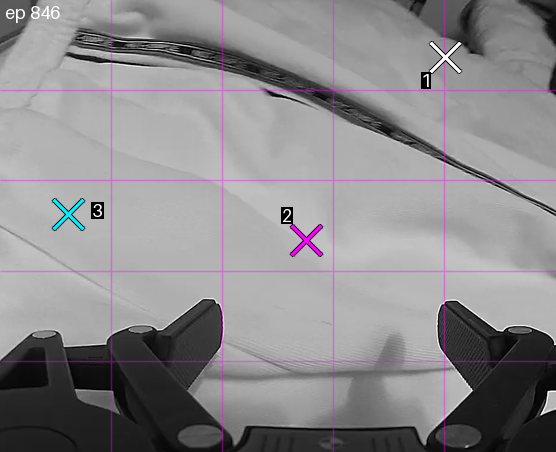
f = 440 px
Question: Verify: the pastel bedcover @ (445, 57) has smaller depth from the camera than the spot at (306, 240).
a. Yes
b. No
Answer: b. No

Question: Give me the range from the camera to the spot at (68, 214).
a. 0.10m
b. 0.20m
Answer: b. 0.20m

